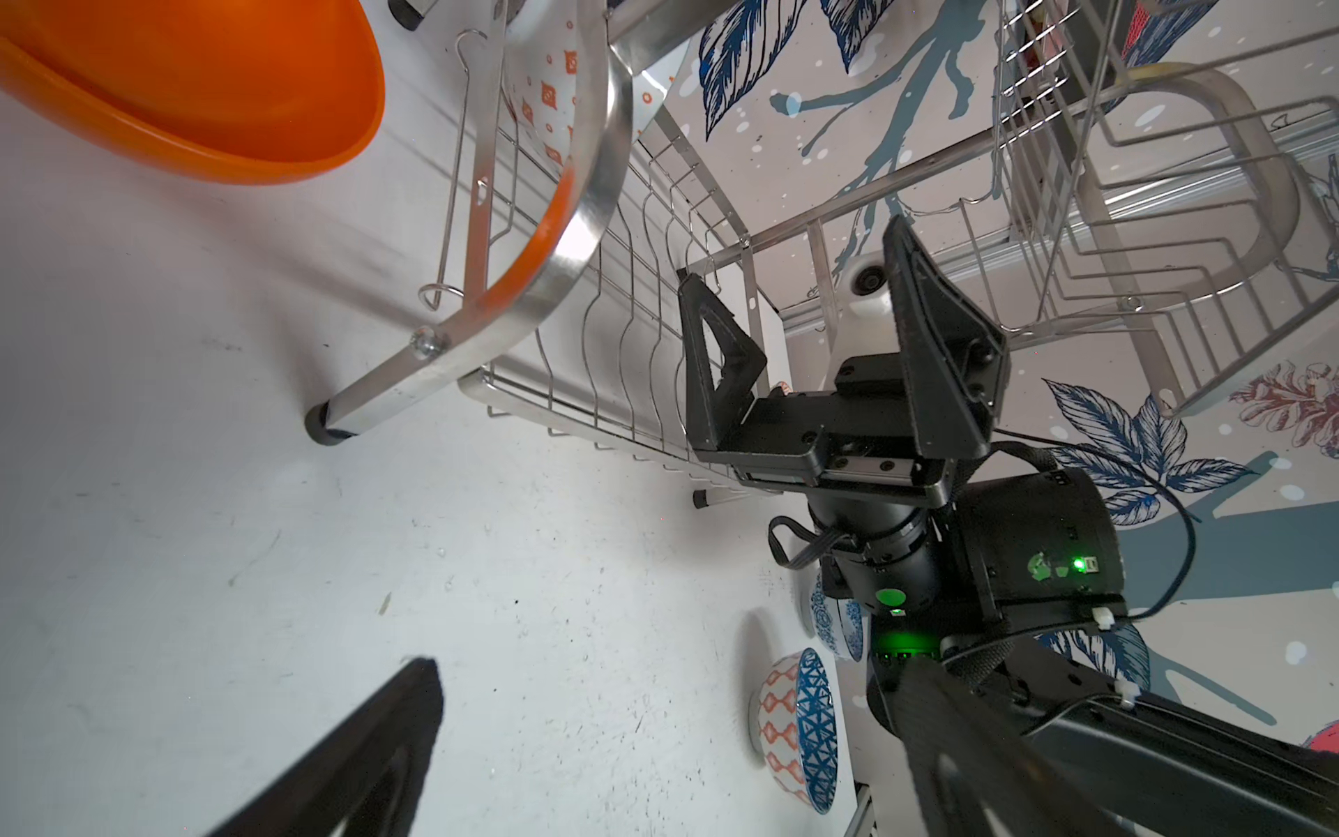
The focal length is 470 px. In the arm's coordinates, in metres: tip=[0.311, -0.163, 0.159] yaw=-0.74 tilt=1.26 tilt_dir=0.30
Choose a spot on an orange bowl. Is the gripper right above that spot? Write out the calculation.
Orange bowl: pixel (203, 80)
Spot straight below the gripper: (299, 686)
Error right in the picture ~ -0.098 m
Error up in the picture ~ 0.169 m
Picture right, in the arm's axes = (cos(yaw), sin(yaw)) = (cos(-0.74), sin(-0.74)) = (0.738, -0.674)
Picture up, in the arm's axes = (-sin(yaw), cos(yaw)) = (0.674, 0.738)
Move = error right * picture right + error up * picture up = -0.098 * (0.738, -0.674) + 0.169 * (0.674, 0.738) = (0.042, 0.191) m
Target = tip + move = (0.311, -0.163) + (0.042, 0.191) = (0.353, 0.028) m
Distance to move = sqrt(0.042**2 + 0.191**2) = 0.196 m
Lined up (within 0.02 m)? 0.196 >= 0.02, so no
